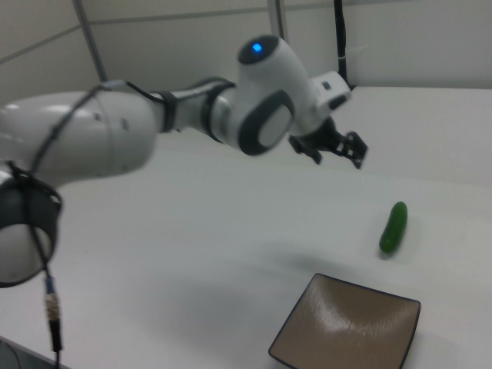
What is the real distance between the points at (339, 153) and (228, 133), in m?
0.259
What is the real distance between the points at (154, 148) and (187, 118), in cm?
17.1
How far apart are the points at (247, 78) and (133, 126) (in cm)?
21.4
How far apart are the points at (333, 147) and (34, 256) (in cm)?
57.3
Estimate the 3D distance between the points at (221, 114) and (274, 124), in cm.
8.5
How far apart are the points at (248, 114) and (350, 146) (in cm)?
24.3
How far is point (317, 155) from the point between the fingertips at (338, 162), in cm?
4.7
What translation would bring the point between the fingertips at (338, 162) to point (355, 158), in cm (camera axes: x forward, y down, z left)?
-6.9, -0.4, -1.9
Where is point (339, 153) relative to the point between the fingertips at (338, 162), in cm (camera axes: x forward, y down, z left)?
-7.7, -1.4, 1.4
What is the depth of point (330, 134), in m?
0.844
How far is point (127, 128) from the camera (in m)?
0.560
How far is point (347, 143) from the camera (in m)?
0.847
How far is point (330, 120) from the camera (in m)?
0.838
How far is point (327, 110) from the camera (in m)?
0.796
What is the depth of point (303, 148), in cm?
95.8
